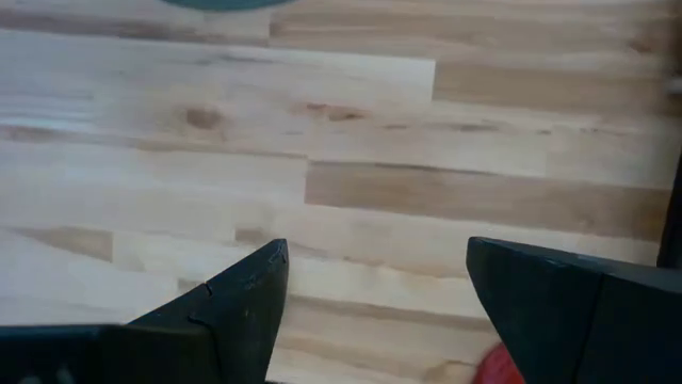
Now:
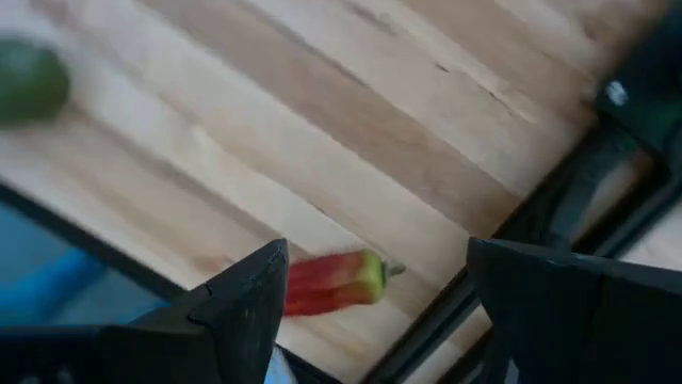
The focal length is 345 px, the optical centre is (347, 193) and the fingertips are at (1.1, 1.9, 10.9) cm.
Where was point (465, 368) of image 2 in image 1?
out of view
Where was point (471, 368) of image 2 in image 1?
out of view
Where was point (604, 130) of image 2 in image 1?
out of view
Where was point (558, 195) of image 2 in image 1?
out of view
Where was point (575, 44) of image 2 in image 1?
[639, 63]
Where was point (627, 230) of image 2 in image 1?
out of view
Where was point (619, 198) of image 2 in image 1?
out of view
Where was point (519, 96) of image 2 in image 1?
[618, 119]
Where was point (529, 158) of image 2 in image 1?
[654, 158]
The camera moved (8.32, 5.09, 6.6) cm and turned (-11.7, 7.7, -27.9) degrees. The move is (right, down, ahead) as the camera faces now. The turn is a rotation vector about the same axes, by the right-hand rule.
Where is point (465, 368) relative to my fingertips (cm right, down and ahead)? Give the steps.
In image 1: out of view, so can't triangulate
Estimated depth: about 29.3 cm
Right of the camera: about 10.1 cm
Down from the camera: about 15.0 cm
From the fingertips = (right, down, depth) - fingertips = (10.1, 15.0, 29.3) - (1.1, 1.9, 10.9) = (9.0, 13.1, 18.4) cm
Is that point where the fingertips would close? no
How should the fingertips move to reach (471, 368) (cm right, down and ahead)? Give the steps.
In image 1: out of view, so can't triangulate
Estimated depth: about 28.9 cm
Right of the camera: about 10.5 cm
Down from the camera: about 14.8 cm
From the fingertips = (right, down, depth) - fingertips = (10.5, 14.8, 28.9) - (1.1, 1.9, 10.9) = (9.4, 12.9, 18.0) cm
Is that point where the fingertips would close? no
